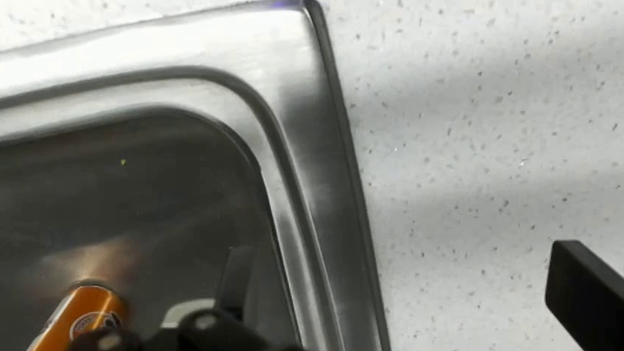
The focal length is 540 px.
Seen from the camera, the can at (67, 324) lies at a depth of 389 mm.
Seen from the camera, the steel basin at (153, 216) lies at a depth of 423 mm.
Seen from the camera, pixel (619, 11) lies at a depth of 263 mm.
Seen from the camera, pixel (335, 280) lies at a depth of 299 mm.
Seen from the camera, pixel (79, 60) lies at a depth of 262 mm.
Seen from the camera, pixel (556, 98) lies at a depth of 275 mm.
